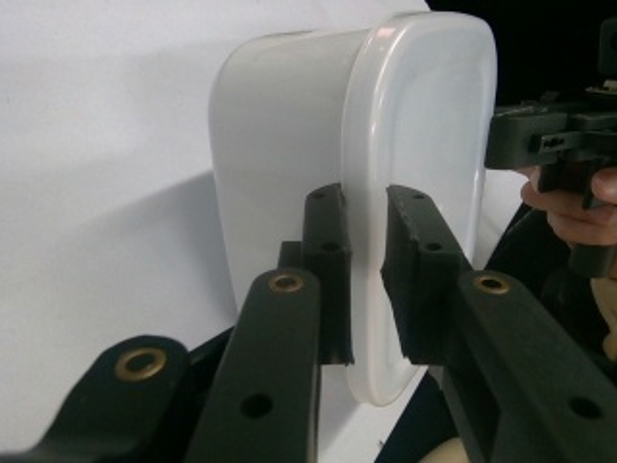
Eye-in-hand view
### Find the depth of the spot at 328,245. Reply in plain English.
Looking through the camera, the spot at 328,245 is about 8.5 cm away.

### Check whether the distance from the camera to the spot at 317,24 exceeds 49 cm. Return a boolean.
false

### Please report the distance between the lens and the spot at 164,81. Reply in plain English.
The estimated depth of the spot at 164,81 from the camera is 19.4 cm.

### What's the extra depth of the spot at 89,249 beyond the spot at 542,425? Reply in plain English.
With the spot at 542,425 set to zero depth, the spot at 89,249 sits at 10.3 cm.

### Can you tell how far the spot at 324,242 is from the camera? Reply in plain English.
Seen from the camera, the spot at 324,242 lies at a depth of 8.5 cm.

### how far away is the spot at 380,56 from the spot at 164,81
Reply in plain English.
The real-world distance between the spot at 164,81 and the spot at 380,56 is approximately 12.2 cm.

